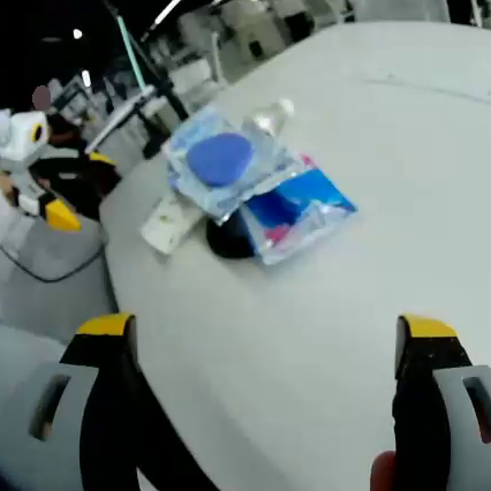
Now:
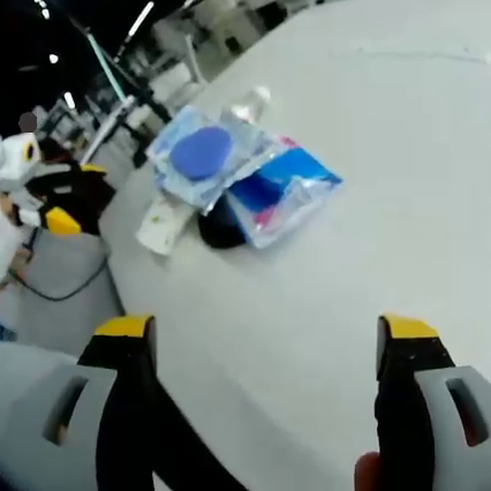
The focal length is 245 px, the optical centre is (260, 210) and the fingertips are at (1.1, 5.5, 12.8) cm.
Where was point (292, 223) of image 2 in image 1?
[304, 244]
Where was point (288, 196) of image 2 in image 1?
[305, 219]
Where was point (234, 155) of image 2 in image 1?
[254, 166]
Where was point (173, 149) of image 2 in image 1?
[190, 149]
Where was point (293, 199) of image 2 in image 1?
[309, 223]
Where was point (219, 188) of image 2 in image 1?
[237, 200]
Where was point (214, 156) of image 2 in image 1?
[234, 164]
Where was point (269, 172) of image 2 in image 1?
[287, 190]
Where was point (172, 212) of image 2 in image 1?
[181, 213]
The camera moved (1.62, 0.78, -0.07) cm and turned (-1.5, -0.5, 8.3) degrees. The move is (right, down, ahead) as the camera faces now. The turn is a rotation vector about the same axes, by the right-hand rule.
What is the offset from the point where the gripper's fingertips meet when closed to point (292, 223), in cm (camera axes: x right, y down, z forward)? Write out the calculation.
In image 1: (304, 244)
Lens distortion: small
Without the rotation = (304, 244) rotated by (1.5, 0.5, -8.3) degrees = (310, 231)
Disparity in x = 310 - 292 = 18 px
Pixels from centre = 310 - 260 = 50 px
Depth = (focal length × move right - pixels from centre × move ahead) / disparity = (245 × 1.62 - 50 × (-0.07)) / 18 = (396.9 - (-3.5)) / 18 = 400.4 / 18 = 22.2 cm
Right of the camera = (x - centre x) × depth / focal length = (292 - 260) × 22.2 / 245 = 2.9 cm
Down from the camera = (y - centre y) × depth / focal length = (223 - 210) × 22.2 / 245 = 1.2 cm
From the fingertips = (right, down, depth) - fingertips = (2.9, 1.2, 22.2) - (1.1, 5.5, 12.8) = (1.8, -4.3, 9.4) cm
Between the fingers? no
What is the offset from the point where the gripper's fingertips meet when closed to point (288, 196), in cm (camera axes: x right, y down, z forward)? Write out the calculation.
In image 1: (305, 219)
Lens distortion: small
Without the rotation = (305, 219) rotated by (1.5, 0.5, -8.3) degrees = (308, 206)
Disparity in x = 308 - 288 = 20 px
Pixels from centre = 308 - 260 = 48 px
Depth = (focal length × move right - pixels from centre × move ahead) / disparity = (245 × 1.62 - 48 × (-0.07)) / 20 = (396.9 - (-3.36)) / 20 = 400.26 / 20 = 20.0 cm
Right of the camera = (x - centre x) × depth / focal length = (288 - 260) × 20.0 / 245 = 2.3 cm
Down from the camera = (y - centre y) × depth / focal length = (196 - 210) × 20.0 / 245 = -1.1 cm
From the fingertips = (right, down, depth) - fingertips = (2.3, -1.1, 20.0) - (1.1, 5.5, 12.8) = (1.2, -6.6, 7.2) cm
Between the fingers? no
